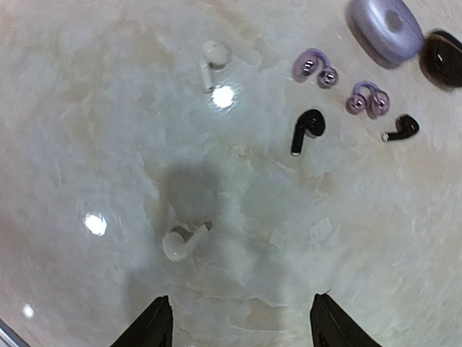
### If a robot correctly reported which side of the black stemmed earbud at <311, 121> the white earbud at <217, 52> is on, what did it report, right or left? Answer in JSON.
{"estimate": "left"}

### If I drag the black stemmed earbud at <311, 121> straight away from the white earbud at <217, 52>, which way does it move in the image, left or right? Answer in JSON.
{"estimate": "right"}

